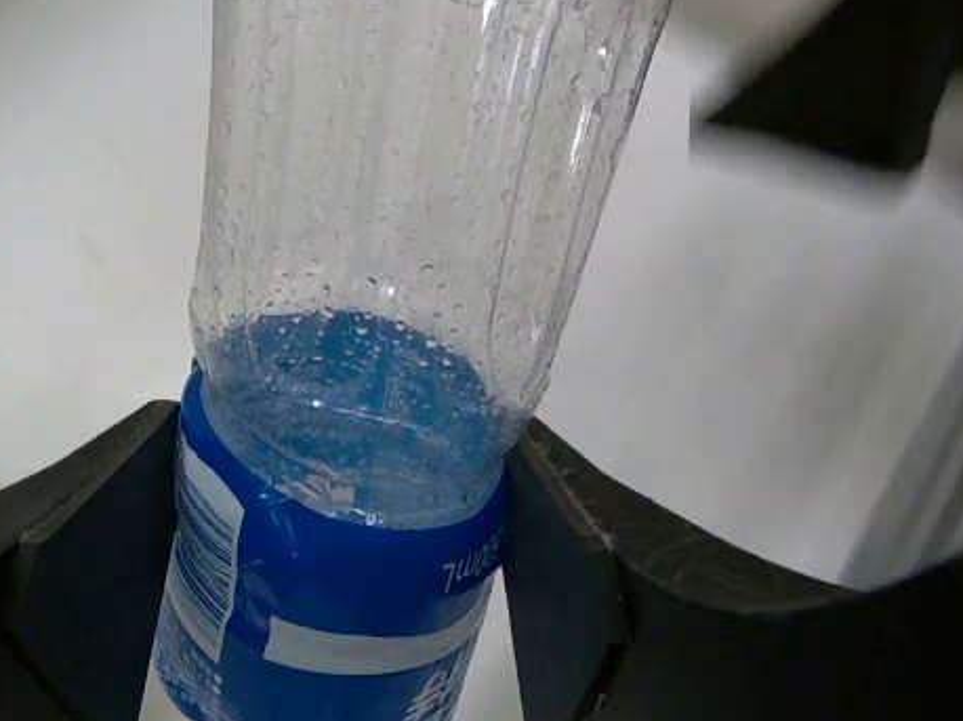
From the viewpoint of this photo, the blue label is 4.5 inches away.
